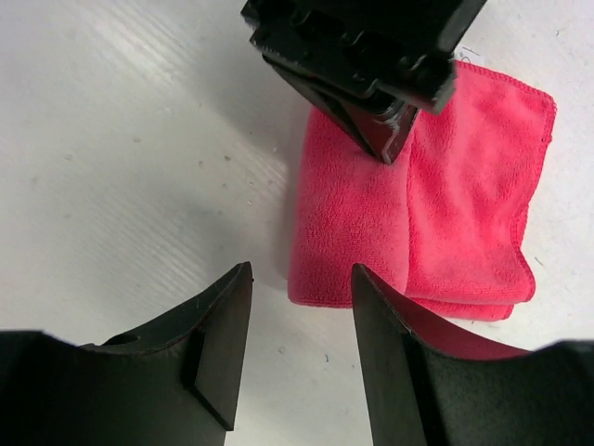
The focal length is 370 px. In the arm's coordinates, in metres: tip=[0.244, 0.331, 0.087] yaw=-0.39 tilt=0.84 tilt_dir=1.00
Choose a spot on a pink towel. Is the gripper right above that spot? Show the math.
Pink towel: pixel (433, 220)
Where the gripper would land: (278, 251)
Gap right in the picture ≈ 0.094 m
Gap up in the picture ≈ 0.019 m
Picture right, in the arm's axes = (cos(yaw), sin(yaw)) = (cos(-0.39), sin(-0.39)) = (0.925, -0.380)
Picture up, in the arm's axes = (-sin(yaw), cos(yaw)) = (0.380, 0.925)
Move = gap right × picture right + gap up × picture up = 0.094 × (0.925, -0.380) + 0.019 × (0.380, 0.925) = (0.094, -0.018) m
Goal = tip + move = (0.244, 0.331) + (0.094, -0.018) = (0.338, 0.313) m
Distance to move = √(0.094² + (-0.018)²) = 0.096 m
Lined up (within 0.02 m)? 0.096 ≥ 0.02, so no
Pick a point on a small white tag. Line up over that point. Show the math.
Small white tag: pixel (467, 55)
Where the gripper would land: (278, 251)
Gap right in the picture ≈ 0.123 m
Gap up in the picture ≈ 0.125 m
Picture right, in the arm's axes = (cos(yaw), sin(yaw)) = (cos(-0.39), sin(-0.39)) = (0.925, -0.380)
Picture up, in the arm's axes = (-sin(yaw), cos(yaw)) = (0.380, 0.925)
Move = gap right × picture right + gap up × picture up = 0.123 × (0.925, -0.380) + 0.125 × (0.380, 0.925) = (0.161, 0.069) m
Goal = tip + move = (0.244, 0.331) + (0.161, 0.069) = (0.405, 0.400) m
Distance to move = √(0.161² + 0.069²) = 0.175 m
Lined up before moving (within 0.02 m)? 0.175 ≥ 0.02, so no
